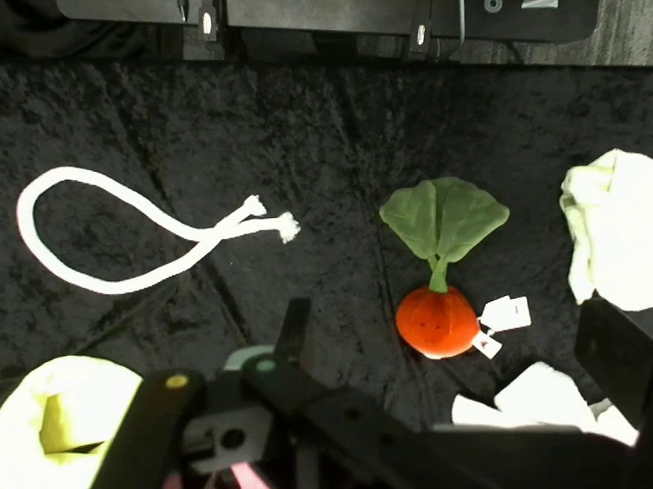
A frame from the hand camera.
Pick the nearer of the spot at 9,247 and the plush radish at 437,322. The closer one is the plush radish at 437,322.
